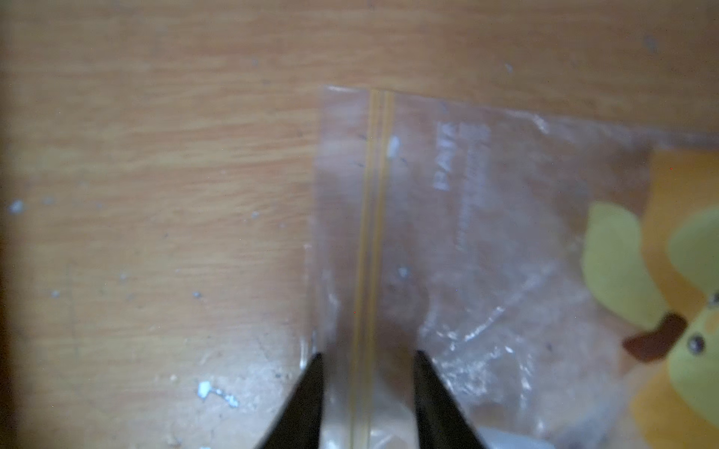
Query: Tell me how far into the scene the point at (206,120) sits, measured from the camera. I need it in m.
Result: Roughly 0.091m.
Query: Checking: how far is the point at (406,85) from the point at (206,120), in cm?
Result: Roughly 7.4cm.
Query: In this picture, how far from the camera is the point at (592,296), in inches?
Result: Roughly 3.6in.
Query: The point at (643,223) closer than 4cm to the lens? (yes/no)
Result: No.
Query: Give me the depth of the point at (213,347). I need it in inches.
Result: Roughly 3.7in.
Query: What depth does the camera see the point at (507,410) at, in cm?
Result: Roughly 9.1cm.
